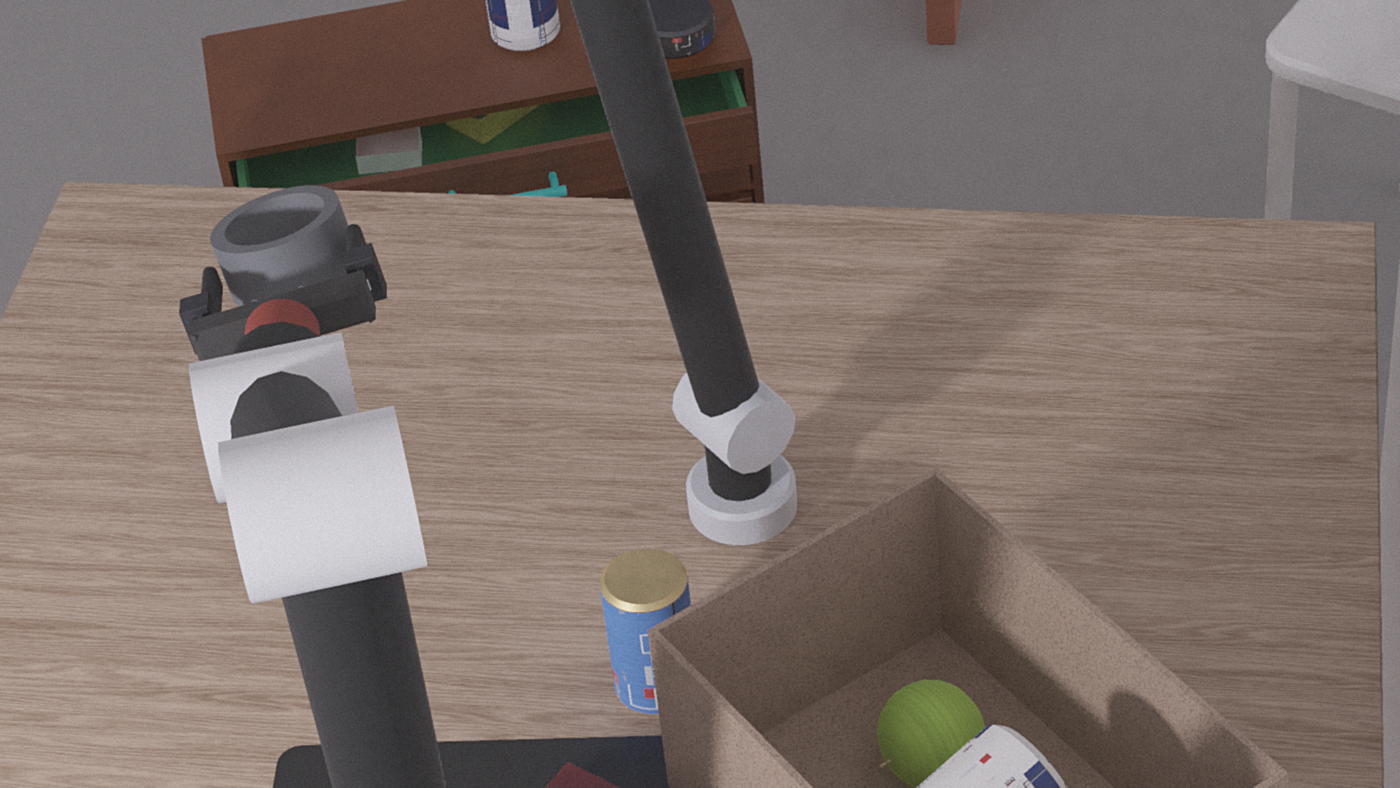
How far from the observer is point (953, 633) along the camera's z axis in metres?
2.418

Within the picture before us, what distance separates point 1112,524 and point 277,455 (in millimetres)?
953

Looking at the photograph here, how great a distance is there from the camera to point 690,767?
2.283 m

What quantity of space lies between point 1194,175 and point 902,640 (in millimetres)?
1561

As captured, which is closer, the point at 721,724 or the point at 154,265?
the point at 721,724

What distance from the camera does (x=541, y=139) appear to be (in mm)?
3422

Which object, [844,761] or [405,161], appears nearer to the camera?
[844,761]

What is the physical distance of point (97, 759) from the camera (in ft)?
7.905

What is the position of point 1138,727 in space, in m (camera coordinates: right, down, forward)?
(0.312, 0.237, 2.227)

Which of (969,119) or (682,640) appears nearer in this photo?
(682,640)

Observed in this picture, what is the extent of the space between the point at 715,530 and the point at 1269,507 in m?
0.444

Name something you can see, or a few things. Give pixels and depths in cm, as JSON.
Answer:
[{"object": "can", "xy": [635, 610], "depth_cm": 231.5}]

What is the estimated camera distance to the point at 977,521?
2.296 m

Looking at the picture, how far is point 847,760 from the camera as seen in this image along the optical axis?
92.25 inches

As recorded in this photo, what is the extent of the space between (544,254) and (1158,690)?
2.795ft

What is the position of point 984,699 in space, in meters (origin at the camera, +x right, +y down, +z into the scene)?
(0.216, 0.232, 2.377)

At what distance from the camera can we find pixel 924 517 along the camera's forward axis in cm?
234.2

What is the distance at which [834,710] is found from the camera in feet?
7.811
